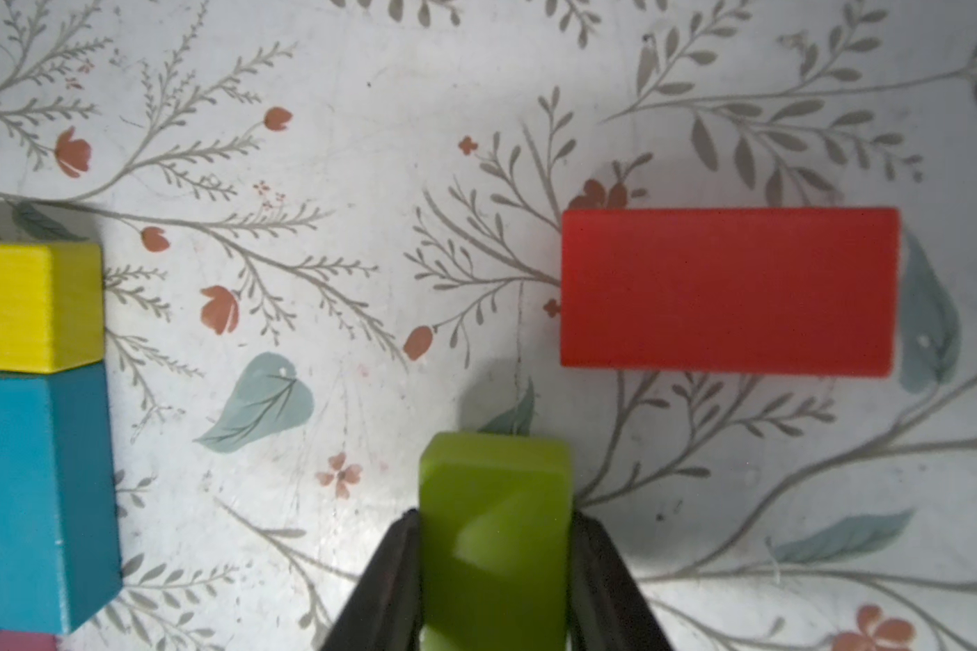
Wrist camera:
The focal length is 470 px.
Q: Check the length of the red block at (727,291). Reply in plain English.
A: The longest visible dimension of the red block at (727,291) is 2.4 inches.
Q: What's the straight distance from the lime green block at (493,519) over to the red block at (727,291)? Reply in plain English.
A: The red block at (727,291) lies at a distance from the lime green block at (493,519) of about 2.4 inches.
